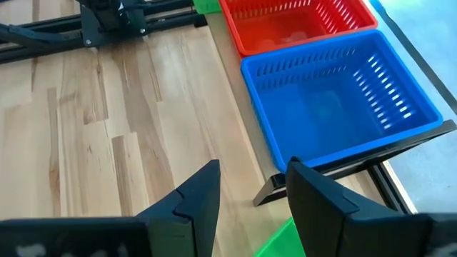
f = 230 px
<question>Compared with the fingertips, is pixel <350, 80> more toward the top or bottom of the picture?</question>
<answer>Pixel <350, 80> is nearer the top of the picture than the fingertips.</answer>
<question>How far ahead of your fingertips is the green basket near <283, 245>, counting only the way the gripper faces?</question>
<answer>Close to 17.0 centimetres.</answer>
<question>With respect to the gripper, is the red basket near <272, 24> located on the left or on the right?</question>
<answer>Right for the red basket near <272, 24>.</answer>
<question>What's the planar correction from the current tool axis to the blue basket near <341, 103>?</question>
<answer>To center the blue basket near <341, 103> on the tool axis, the gripper moves 17.7 centimetres to the right and 4.5 centimetres down.</answer>
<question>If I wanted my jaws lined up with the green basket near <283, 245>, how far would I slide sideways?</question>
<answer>Just about 6.3 centimetres to the right.</answer>
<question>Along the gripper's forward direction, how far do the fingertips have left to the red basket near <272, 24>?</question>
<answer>Looks like 43.3 centimetres.</answer>
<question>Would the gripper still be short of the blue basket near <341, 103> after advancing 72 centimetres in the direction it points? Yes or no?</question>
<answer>no</answer>
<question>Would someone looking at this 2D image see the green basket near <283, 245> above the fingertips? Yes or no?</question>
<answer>No.</answer>
